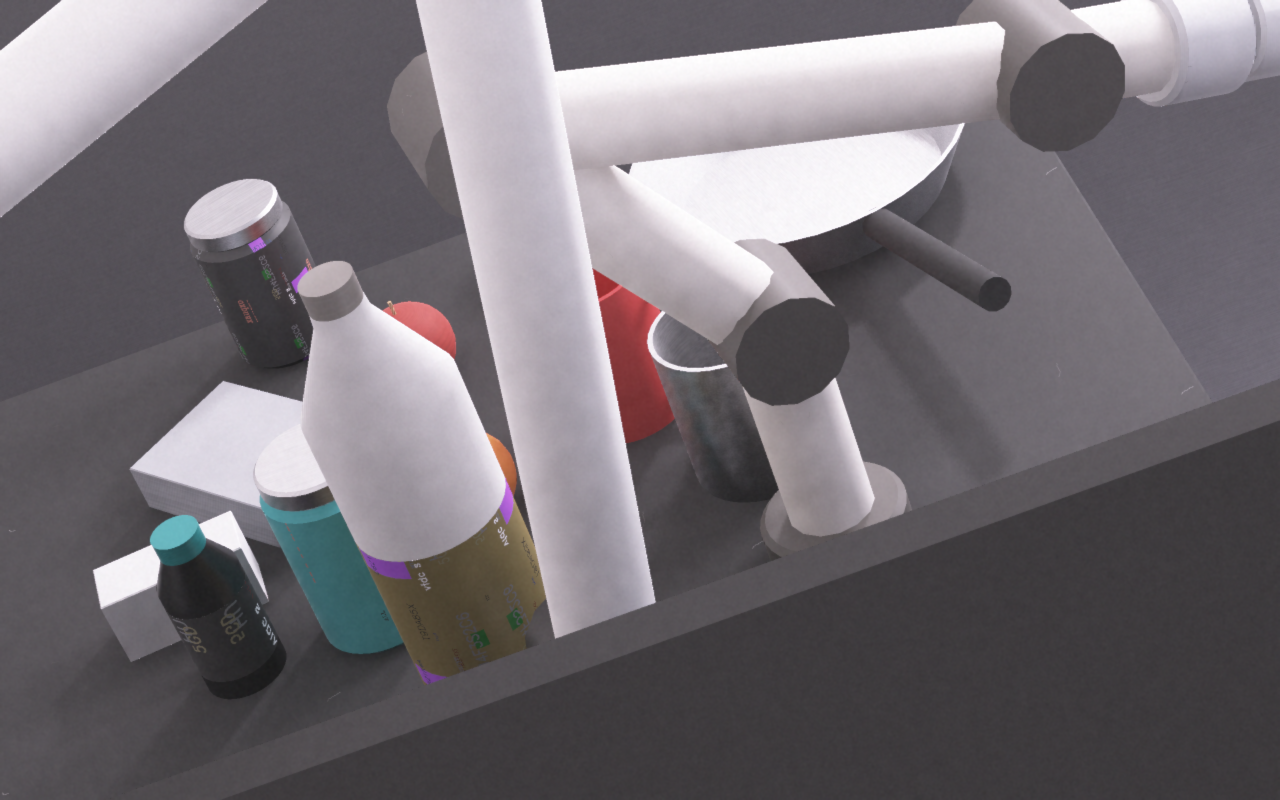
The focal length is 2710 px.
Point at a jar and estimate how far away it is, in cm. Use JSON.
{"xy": [254, 270], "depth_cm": 185.4}
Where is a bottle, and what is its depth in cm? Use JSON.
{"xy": [415, 481], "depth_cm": 140.2}
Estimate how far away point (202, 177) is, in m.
4.079
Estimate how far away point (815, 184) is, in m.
1.881
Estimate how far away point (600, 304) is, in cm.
165.8
